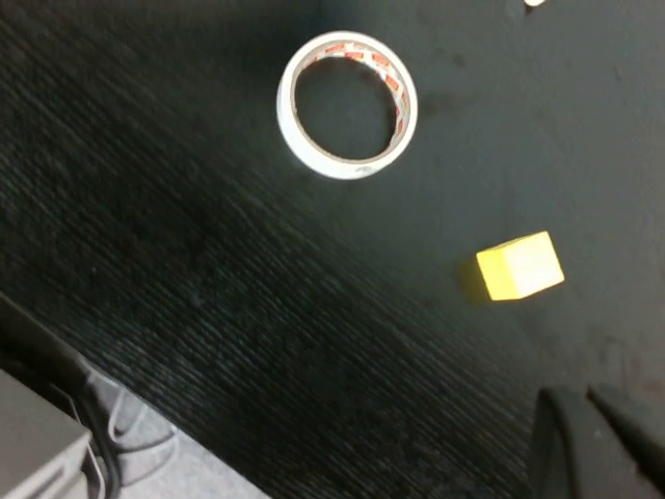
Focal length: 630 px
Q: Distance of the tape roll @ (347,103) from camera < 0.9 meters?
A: yep
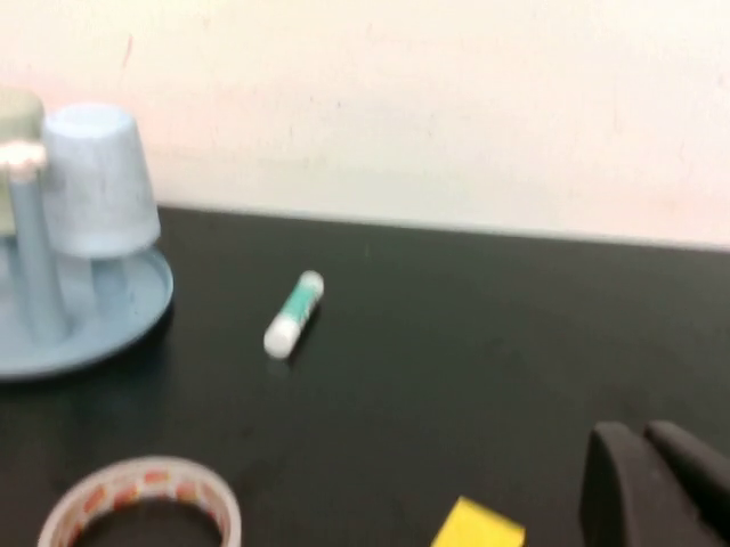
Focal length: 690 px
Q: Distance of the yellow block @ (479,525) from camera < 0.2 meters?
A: nope
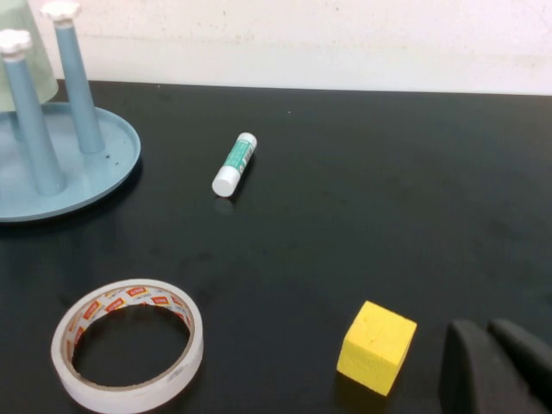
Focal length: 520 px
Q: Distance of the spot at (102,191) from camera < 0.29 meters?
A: nope
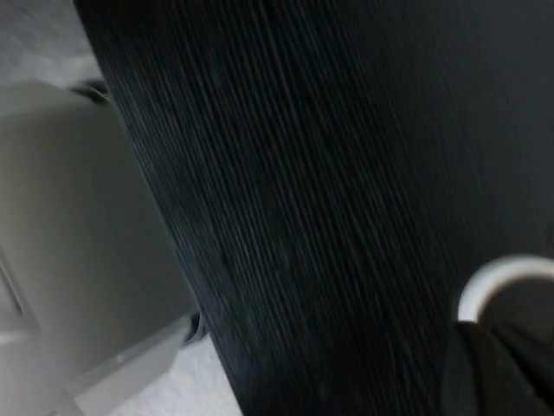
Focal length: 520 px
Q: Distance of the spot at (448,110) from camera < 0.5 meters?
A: yep
